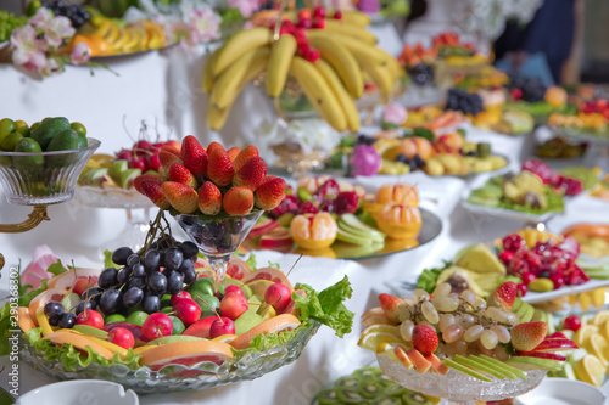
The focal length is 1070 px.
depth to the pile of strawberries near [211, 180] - 1250 mm.
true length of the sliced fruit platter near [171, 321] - 404 mm.
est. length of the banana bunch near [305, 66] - 381 mm.
